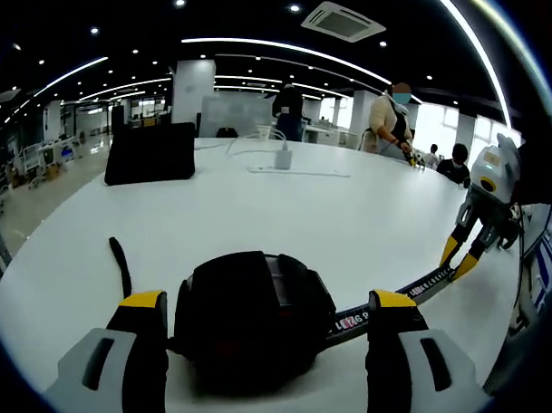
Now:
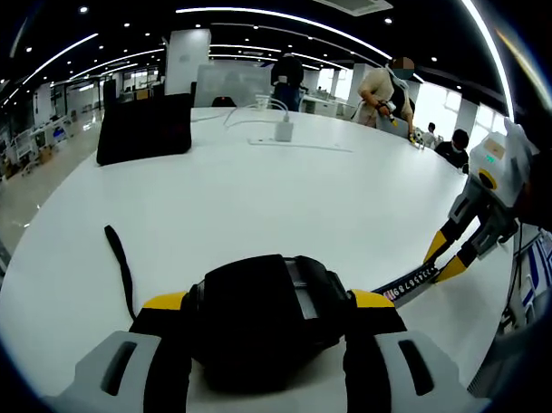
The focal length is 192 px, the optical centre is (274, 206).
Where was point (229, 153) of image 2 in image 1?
[231, 180]
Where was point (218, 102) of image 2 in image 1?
[222, 133]
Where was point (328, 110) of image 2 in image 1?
[330, 140]
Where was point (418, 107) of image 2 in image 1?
[417, 130]
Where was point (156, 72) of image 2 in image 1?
[163, 101]
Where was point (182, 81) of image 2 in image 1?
[188, 110]
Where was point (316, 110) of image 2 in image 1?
[319, 139]
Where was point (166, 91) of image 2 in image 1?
[172, 119]
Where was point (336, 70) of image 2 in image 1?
[337, 99]
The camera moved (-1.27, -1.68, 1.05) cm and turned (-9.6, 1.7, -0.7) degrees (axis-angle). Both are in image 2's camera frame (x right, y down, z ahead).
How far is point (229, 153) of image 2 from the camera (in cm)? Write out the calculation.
Match in image 1: (231, 180)
Lens distortion: small
Without the rotation = (231, 180) rotated by (9.6, -1.7, 0.7) degrees = (224, 145)
Disparity in y = 145 − 153 = -8 px, too small to triangulate
Estimated depth ≈ 39.4 cm
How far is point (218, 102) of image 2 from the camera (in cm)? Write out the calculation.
Match in image 1: (222, 133)
Lens distortion: too large to triangulate
Estimated depth ≈ 97.4 cm
